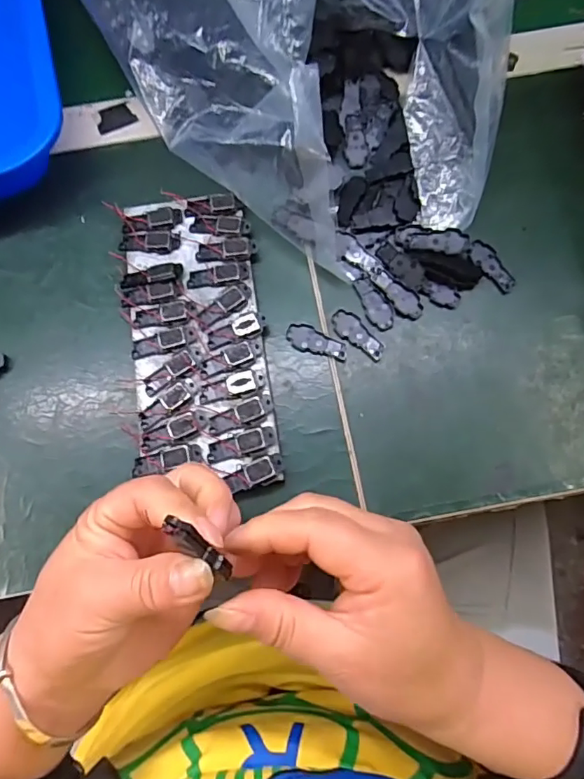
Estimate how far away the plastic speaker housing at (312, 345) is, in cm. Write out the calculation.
Edges: (286, 334), (345, 348)
Actual size ≈ 3.8 cm
Size in pixels = √((345 - 286)² + (348 - 334)²) = 61 px
Focal length ≈ 510 px
Depth = focal length × actual size / size in pixels = 510 × 3.8 / 61 = 31.8 cm
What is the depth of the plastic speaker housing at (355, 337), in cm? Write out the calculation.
Edges: (332, 316), (383, 351)
Actual size ≈ 3.9 cm
Size in pixels = √((383 - 332)² + (351 - 316)²) = 62 px
Depth = focal length × actual size / size in pixels = 510 × 3.9 / 62 = 32.1 cm
